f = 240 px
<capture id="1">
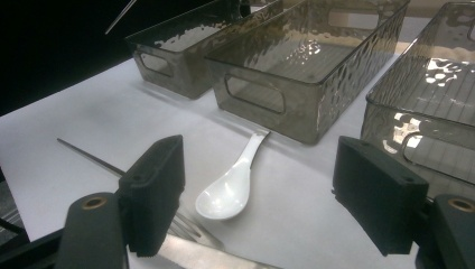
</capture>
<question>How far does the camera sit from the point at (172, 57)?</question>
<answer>around 334 millimetres</answer>
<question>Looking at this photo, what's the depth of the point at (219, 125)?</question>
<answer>around 316 millimetres</answer>
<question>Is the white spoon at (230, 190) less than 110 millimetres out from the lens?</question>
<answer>no</answer>
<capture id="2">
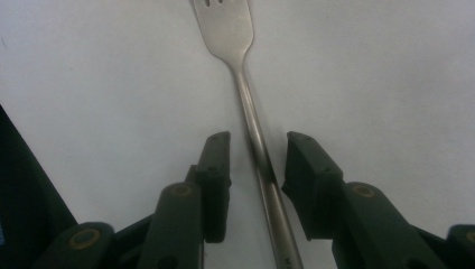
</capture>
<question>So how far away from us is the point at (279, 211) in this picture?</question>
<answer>around 116 millimetres</answer>
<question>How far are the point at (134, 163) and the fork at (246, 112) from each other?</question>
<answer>around 60 millimetres</answer>
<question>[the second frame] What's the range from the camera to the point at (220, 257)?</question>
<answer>around 121 millimetres</answer>
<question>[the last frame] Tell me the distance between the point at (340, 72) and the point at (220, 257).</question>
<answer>around 107 millimetres</answer>
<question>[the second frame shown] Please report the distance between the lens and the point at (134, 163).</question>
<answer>around 120 millimetres</answer>
